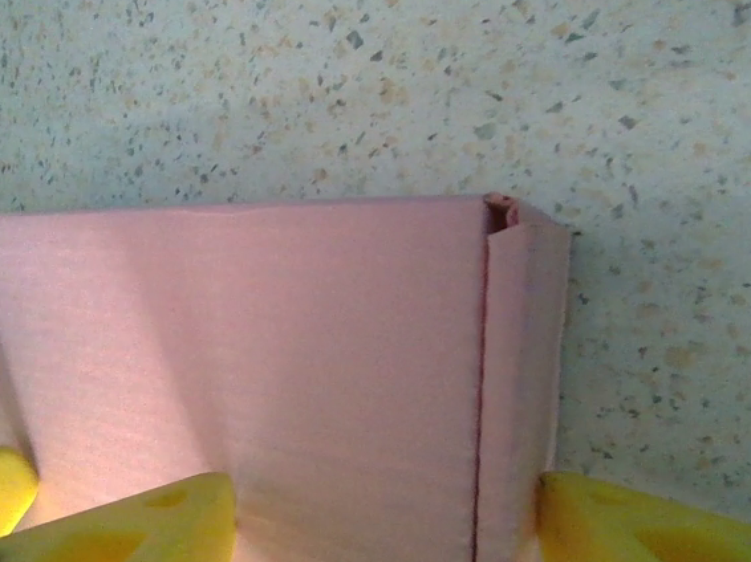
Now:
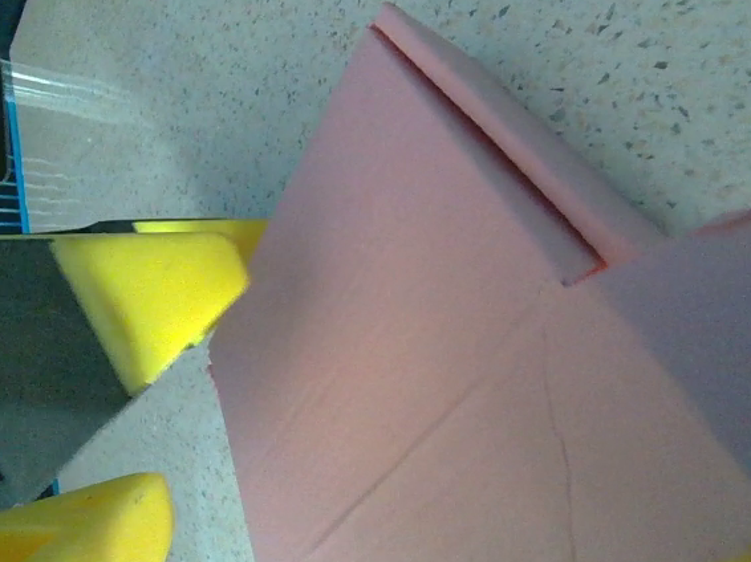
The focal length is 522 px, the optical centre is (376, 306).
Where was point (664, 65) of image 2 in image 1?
[631, 124]
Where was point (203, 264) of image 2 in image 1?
moved
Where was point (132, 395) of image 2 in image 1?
moved
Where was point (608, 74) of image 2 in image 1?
[562, 105]
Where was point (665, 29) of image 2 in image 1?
[648, 77]
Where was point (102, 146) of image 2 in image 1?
out of view
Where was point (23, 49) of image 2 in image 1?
out of view
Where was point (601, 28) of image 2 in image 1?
[573, 37]
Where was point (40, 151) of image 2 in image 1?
out of view
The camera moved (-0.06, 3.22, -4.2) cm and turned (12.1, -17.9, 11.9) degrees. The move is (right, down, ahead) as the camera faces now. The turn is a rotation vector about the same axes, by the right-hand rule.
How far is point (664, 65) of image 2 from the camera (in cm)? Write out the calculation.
In image 1: (631, 124)
Lens distortion: small
Without the rotation = (631, 124) rotated by (-12.1, 17.9, -11.9) degrees = (806, 142)
Parallax in x = 806 − 664 = 142 px
Pixels from centre = 806 − 376 = 430 px
Depth = (focal length × move right − pixels from centre × move ahead) / parallax = (522 × (-0.06) − 430 × (-4.2)) / 142 = (-31.32 − (-1806)) / 142 = 1774.68 / 142 = 12.5 cm
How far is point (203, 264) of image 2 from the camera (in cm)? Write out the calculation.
In image 1: it moved, so can't triangulate
Depth ≈ 11.9 cm
